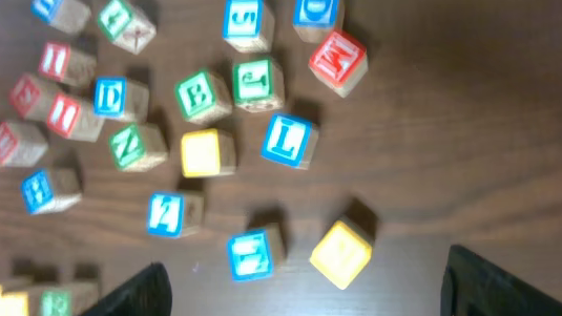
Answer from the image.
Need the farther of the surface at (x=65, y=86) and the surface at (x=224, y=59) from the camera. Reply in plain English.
The surface at (x=65, y=86) is deeper.

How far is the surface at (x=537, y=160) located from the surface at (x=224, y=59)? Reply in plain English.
It comes to 24.7 cm.

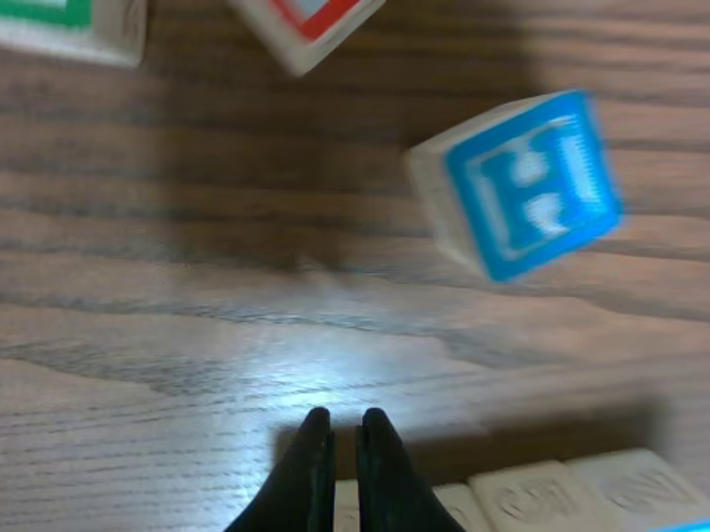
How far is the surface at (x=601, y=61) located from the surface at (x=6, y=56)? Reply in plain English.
It comes to 14.1 cm.

